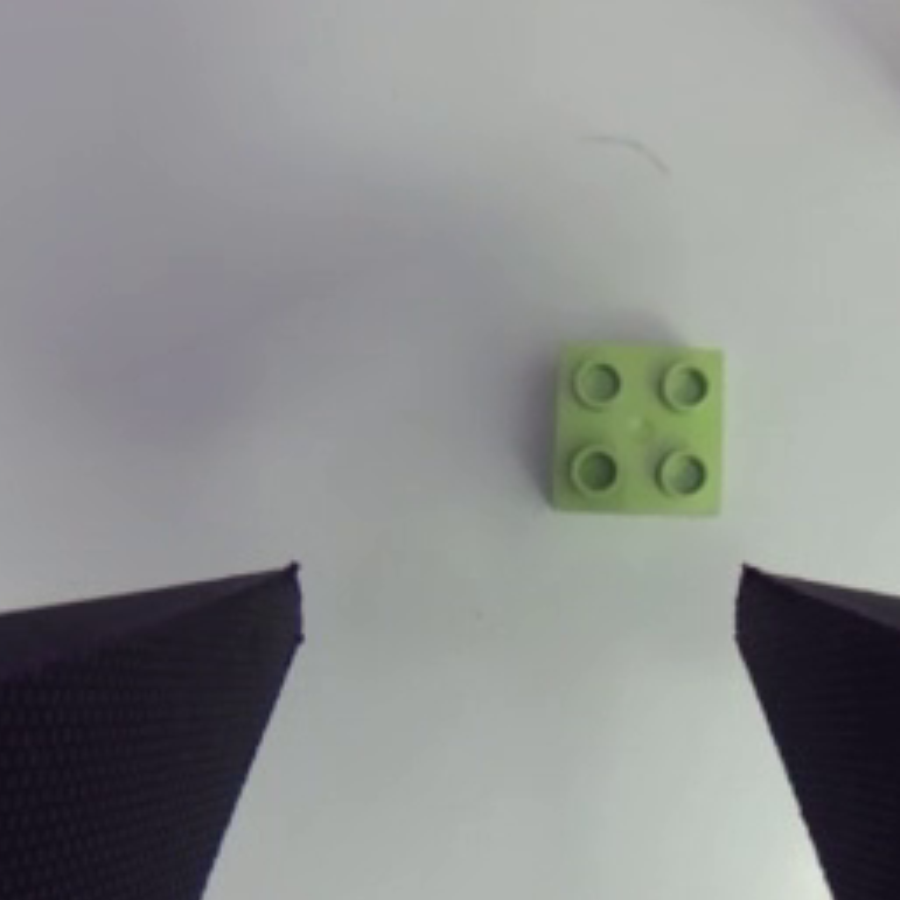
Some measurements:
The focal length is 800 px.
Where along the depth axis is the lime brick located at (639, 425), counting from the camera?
~14.6 centimetres.
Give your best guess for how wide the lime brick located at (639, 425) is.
~3.1 centimetres.
